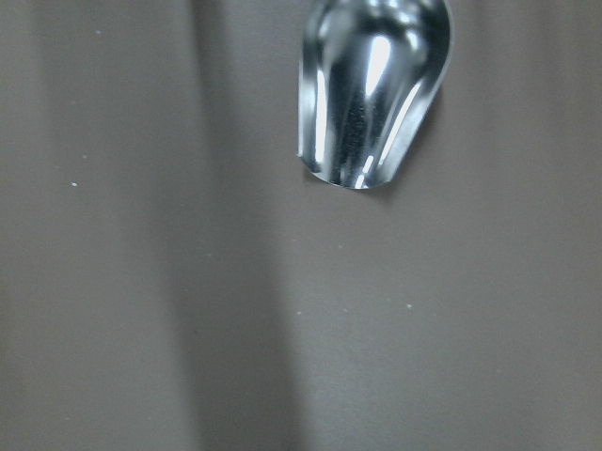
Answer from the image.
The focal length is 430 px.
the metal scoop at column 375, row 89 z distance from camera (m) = 0.32
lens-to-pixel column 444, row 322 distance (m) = 0.33
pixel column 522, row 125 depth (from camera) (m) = 0.32
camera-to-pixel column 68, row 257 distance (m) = 0.34
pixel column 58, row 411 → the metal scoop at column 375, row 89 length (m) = 0.36
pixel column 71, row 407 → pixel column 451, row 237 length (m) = 0.33
